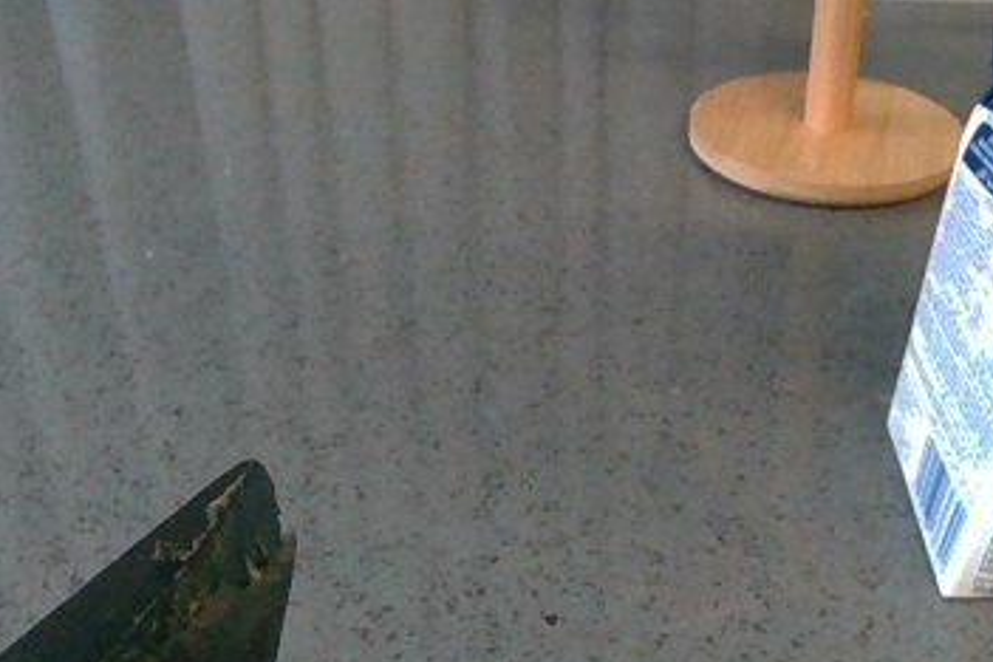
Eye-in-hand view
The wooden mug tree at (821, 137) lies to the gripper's right.
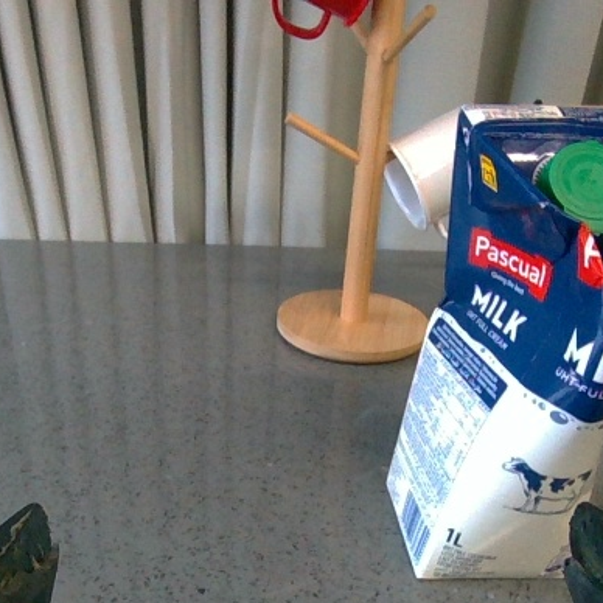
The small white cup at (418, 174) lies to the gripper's right.
